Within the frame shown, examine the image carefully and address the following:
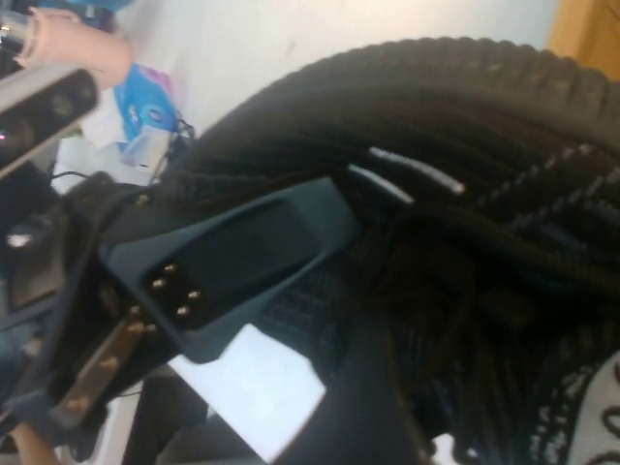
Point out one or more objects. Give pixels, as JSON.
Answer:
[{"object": "shoe", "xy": [465, 127]}]

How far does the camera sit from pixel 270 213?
16.0 centimetres

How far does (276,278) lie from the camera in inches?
6.71

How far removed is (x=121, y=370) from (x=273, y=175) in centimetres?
7.2

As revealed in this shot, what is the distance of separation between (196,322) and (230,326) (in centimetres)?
1.1

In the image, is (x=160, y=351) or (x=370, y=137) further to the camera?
(x=160, y=351)

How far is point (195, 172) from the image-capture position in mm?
172

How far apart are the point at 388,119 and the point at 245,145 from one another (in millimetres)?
47

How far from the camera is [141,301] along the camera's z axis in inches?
6.80

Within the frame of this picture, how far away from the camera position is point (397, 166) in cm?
13.3

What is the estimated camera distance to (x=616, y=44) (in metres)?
0.304

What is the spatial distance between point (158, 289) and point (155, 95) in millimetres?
454

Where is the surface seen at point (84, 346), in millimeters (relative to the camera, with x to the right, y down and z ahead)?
(-61, 30, 165)

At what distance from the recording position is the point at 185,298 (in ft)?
0.580

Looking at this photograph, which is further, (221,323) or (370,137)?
(221,323)

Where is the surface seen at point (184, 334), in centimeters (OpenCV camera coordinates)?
(-3.5, 2.9, 17.5)

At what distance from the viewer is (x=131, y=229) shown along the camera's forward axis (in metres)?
0.173
